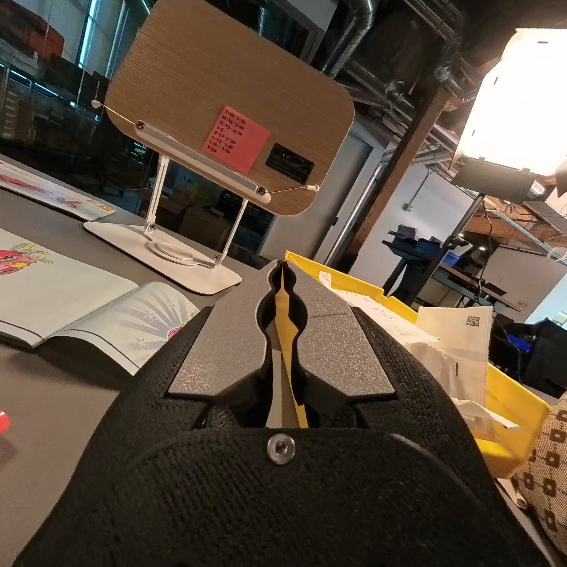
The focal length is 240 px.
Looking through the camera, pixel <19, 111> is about 266 centimeters away.
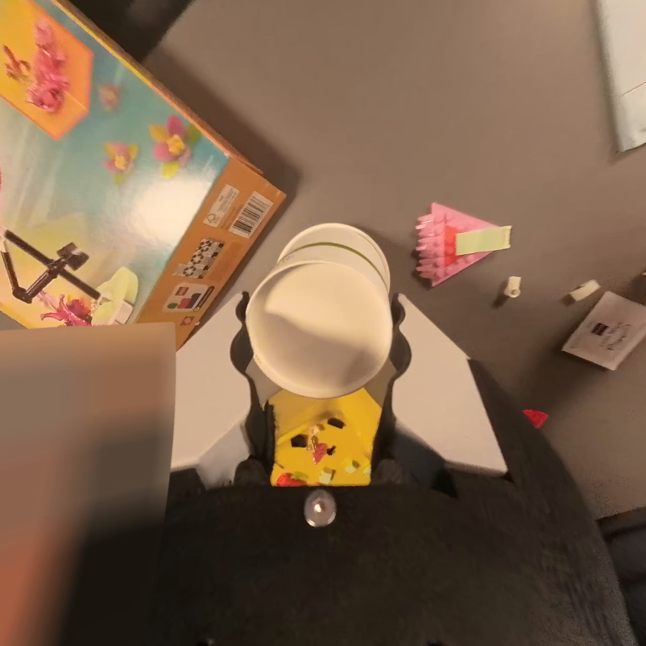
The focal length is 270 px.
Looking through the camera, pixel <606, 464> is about 27 centimeters away.
